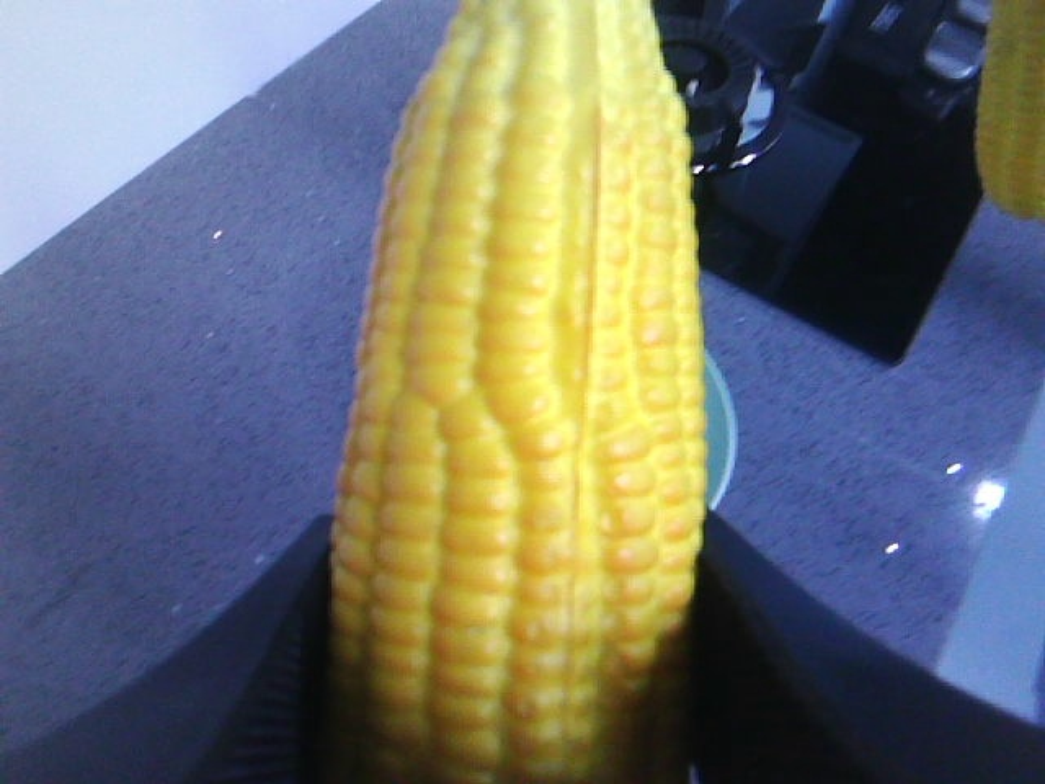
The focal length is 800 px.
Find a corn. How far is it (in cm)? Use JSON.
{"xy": [520, 481], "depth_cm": 8.5}
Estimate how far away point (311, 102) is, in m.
0.634
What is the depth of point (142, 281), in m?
0.532
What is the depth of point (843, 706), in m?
0.067
